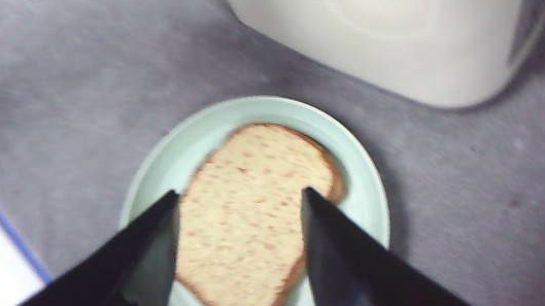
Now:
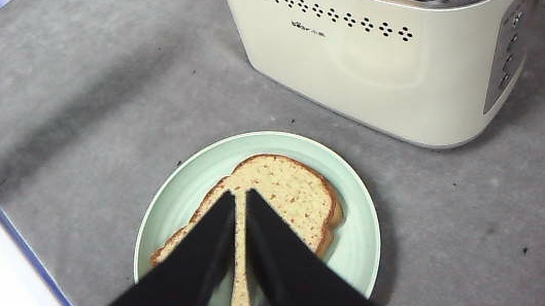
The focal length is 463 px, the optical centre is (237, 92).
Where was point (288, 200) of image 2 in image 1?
[284, 175]
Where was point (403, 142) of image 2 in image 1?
[413, 99]
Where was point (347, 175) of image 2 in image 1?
[349, 144]
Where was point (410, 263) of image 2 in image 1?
[422, 241]
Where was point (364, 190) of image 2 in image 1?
[368, 160]
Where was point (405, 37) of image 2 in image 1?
out of view
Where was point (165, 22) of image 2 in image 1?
out of view
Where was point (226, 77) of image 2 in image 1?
[211, 32]
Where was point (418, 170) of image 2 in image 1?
[431, 132]
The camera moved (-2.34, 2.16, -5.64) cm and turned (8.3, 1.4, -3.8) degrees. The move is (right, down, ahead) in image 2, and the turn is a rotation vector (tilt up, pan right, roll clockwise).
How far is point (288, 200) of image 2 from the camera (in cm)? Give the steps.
In image 1: (284, 175)
Lens distortion: small
Corrected for the turn = (284, 175) rotated by (-8.3, -1.4, 3.8) degrees = (266, 249)
Disparity in y = 249 - 200 = 49 px
Pixels from centre = 249 - 92 = 157 px
Depth = (focal length * move down - pixels from centre * move ahead) / disparity = (463 * 2.16 - 157 * (-5.64)) / 49 = (1000.08 - (-885.48)) / 49 = 1885.56 / 49 = 38.5 cm
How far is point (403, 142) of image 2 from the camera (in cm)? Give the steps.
In image 1: (413, 99)
Lens distortion: small
Corrected for the turn = (413, 99) rotated by (-8.3, -1.4, 3.8) degrees = (400, 178)
Disparity in y = 178 - 142 = 36 px
Pixels from centre = 178 - 92 = 86 px
Depth = (focal length * move down - pixels from centre * move ahead) / disparity = (463 * 2.16 - 86 * (-5.64)) / 36 = (1000.08 - (-485.04)) / 36 = 1485.12 / 36 = 41.3 cm
